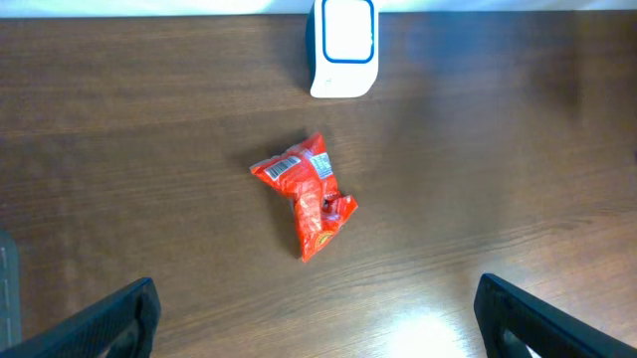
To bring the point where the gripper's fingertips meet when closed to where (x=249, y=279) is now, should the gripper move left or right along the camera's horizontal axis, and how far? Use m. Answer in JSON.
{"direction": "left", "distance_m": 0.092}

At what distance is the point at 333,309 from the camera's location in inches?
17.45

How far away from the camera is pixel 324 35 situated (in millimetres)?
419

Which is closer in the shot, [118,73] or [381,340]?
[118,73]

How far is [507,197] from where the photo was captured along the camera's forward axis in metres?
0.553

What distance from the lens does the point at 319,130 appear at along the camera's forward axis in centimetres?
47.8

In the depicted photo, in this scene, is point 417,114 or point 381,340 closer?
point 381,340

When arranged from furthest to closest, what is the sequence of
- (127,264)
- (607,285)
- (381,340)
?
1. (607,285)
2. (381,340)
3. (127,264)

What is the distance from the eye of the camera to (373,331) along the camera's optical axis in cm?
45.3

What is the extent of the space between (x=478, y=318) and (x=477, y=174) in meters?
0.504

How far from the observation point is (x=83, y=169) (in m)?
0.389

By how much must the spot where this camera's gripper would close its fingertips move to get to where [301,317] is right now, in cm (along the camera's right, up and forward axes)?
(-2.5, -15.0, 33.5)

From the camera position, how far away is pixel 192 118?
43.2 centimetres

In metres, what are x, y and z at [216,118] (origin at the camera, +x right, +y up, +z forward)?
(-0.142, 0.084, 0.441)

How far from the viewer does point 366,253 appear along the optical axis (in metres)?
0.469

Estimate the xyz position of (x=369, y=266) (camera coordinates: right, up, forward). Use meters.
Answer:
(0.071, -0.124, 0.467)

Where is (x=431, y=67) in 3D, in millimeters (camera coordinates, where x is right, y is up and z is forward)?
(190, 194, 551)

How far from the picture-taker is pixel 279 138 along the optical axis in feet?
1.509

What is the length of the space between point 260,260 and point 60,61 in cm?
35.6

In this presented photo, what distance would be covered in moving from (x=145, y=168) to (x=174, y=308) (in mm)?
178

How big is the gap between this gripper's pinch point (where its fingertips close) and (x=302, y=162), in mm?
326

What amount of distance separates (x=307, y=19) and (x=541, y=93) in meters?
0.468

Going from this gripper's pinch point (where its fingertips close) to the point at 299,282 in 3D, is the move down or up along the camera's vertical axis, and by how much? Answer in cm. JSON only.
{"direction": "down", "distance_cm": 10.5}

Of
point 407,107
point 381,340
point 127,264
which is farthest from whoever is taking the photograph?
point 407,107

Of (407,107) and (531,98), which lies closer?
(407,107)

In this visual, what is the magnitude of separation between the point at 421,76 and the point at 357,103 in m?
0.132

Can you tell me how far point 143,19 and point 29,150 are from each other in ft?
0.718
